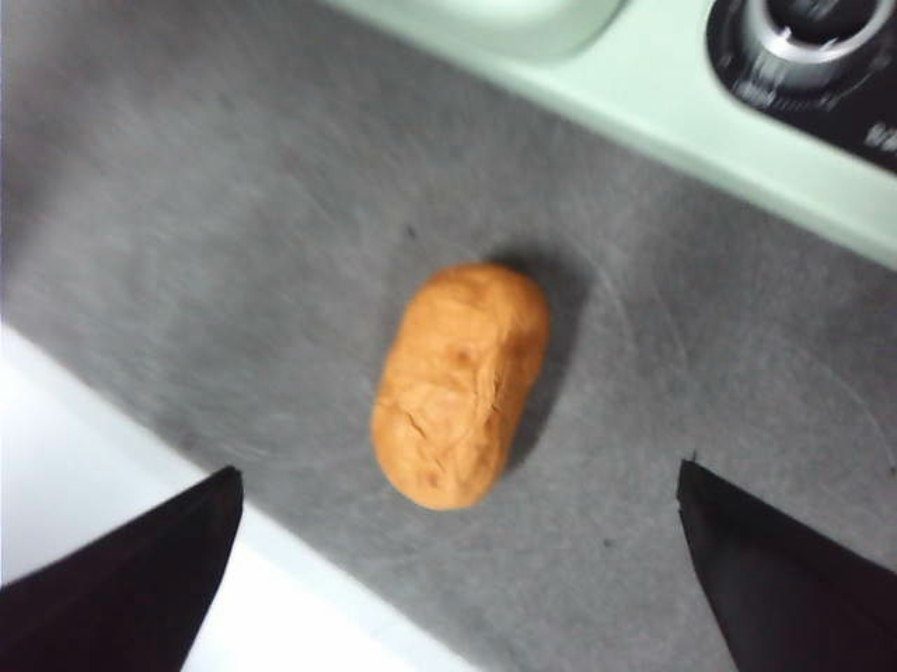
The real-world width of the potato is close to 0.053 m.
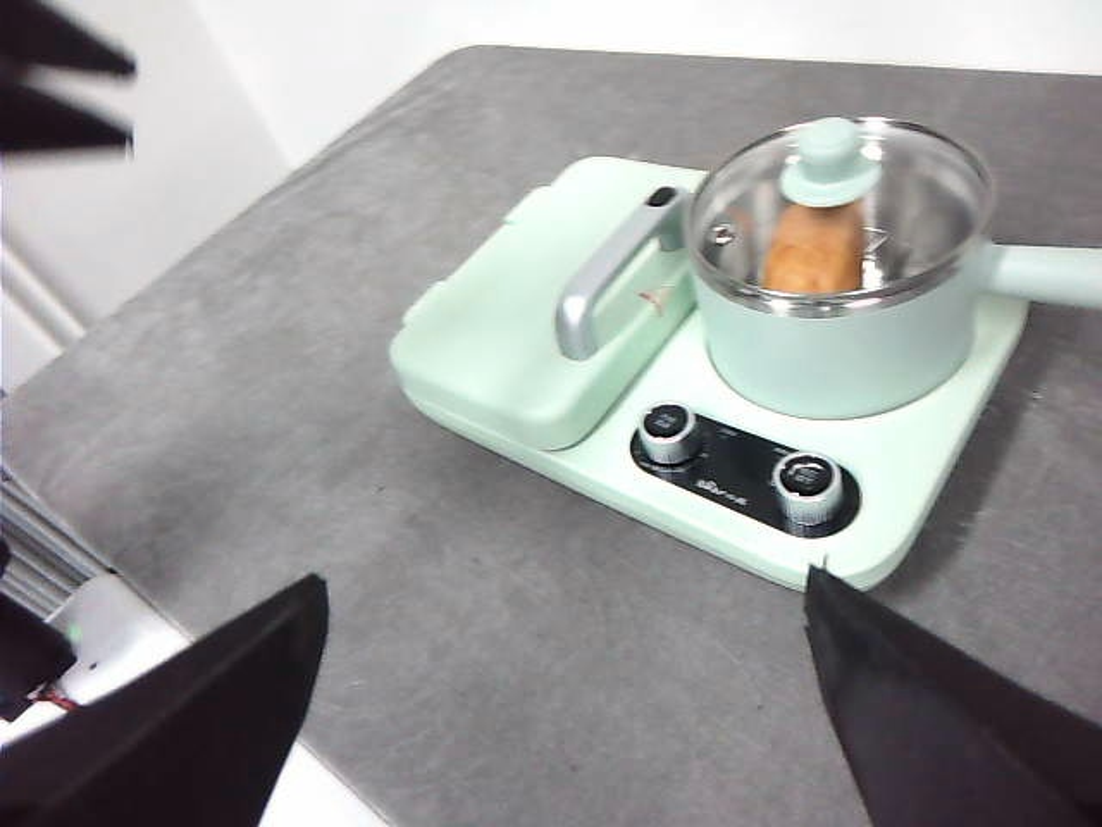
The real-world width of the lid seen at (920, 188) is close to 0.099 m.
